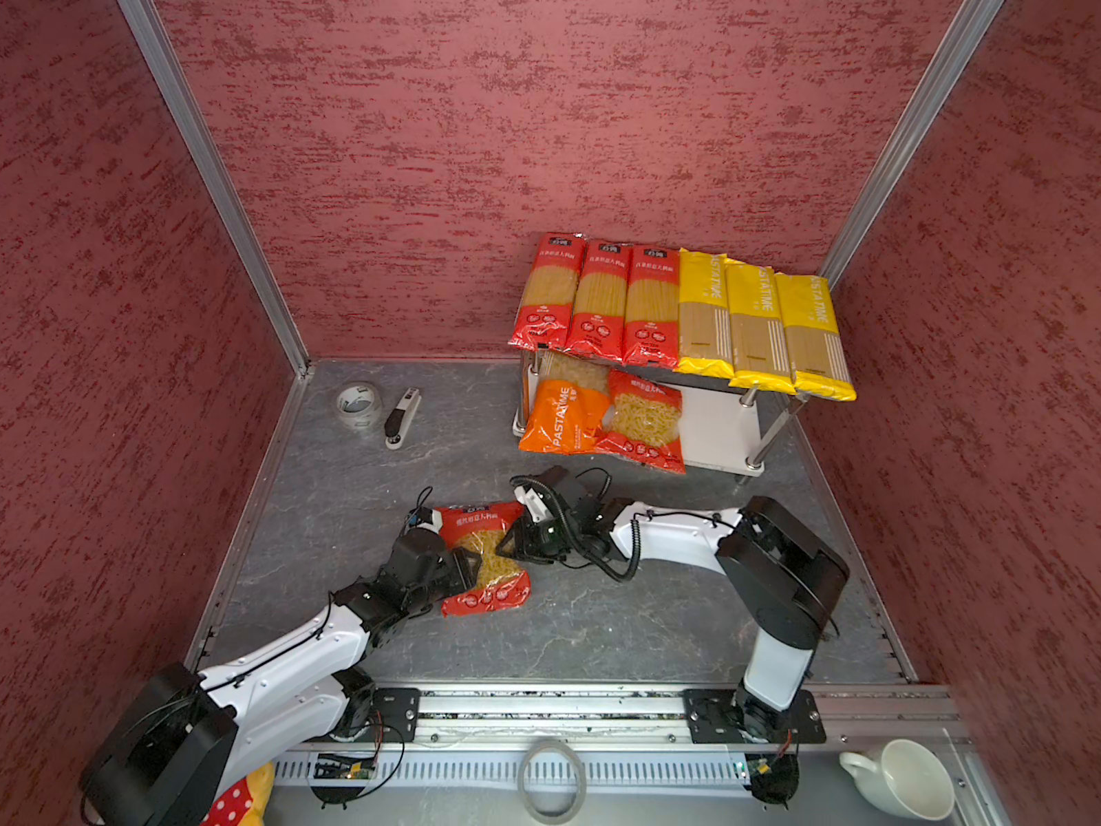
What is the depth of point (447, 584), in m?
0.771
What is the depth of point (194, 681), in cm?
45.0
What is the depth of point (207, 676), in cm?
45.9
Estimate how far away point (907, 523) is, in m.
0.858
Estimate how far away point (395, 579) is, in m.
0.659
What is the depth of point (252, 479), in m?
1.063
